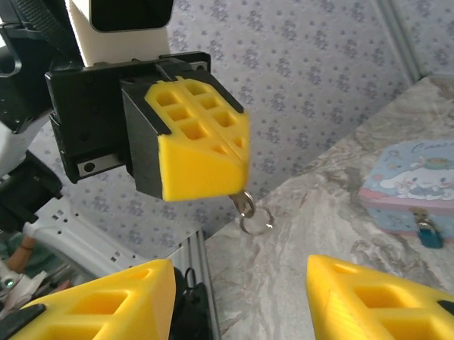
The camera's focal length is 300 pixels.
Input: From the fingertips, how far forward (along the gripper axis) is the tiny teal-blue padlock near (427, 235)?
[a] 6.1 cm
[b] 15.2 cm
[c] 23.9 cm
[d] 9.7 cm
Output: c
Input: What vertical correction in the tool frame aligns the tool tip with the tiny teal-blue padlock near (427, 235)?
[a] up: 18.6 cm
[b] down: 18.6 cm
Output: b
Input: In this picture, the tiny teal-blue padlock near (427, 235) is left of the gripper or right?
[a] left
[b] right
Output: b
